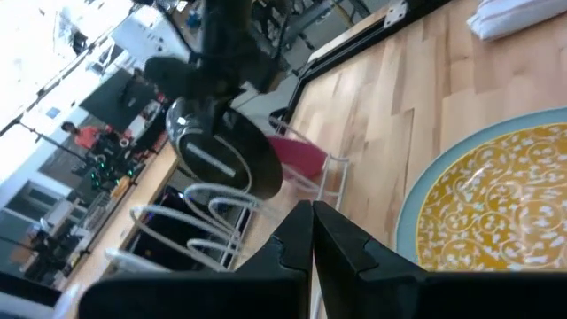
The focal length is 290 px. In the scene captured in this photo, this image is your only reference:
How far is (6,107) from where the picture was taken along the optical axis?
10.938 ft

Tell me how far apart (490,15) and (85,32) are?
16.250 feet

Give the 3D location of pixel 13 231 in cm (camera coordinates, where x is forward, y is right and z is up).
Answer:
(302.0, -289.2, -73.5)

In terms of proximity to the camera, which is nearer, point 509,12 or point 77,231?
point 509,12

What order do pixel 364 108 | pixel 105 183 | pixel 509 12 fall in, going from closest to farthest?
pixel 509 12 → pixel 364 108 → pixel 105 183

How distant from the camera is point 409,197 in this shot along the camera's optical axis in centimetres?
35.3

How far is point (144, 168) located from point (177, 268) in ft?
2.957

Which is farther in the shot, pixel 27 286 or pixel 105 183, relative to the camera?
pixel 105 183

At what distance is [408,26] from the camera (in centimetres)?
62.6

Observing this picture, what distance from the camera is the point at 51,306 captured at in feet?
5.218

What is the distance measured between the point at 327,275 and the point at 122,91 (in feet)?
10.171

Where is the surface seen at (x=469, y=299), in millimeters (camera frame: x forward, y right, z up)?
(36, 23, -17)

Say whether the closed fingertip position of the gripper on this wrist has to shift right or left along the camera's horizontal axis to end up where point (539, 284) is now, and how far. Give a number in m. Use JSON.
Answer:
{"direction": "right", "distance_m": 0.021}

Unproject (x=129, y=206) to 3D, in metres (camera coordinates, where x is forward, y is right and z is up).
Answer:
(1.988, -1.088, -0.309)

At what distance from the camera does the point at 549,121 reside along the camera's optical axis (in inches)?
11.11

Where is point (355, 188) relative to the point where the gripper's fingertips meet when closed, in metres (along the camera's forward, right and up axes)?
(0.348, 0.101, -0.022)

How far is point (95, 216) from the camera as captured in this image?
2356mm

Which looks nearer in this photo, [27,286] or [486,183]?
[486,183]

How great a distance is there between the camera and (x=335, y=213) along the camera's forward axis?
0.092 m

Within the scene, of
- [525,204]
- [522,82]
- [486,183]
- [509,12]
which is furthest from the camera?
[509,12]

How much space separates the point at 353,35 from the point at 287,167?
1.664 ft

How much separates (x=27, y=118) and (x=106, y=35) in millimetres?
1548

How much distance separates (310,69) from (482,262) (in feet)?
2.362

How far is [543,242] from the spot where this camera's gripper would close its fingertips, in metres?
0.250

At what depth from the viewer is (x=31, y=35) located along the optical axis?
11.664 feet

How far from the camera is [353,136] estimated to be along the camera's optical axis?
1.785 feet

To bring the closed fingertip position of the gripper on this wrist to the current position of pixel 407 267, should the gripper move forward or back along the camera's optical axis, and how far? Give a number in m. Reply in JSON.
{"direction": "back", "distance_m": 0.050}
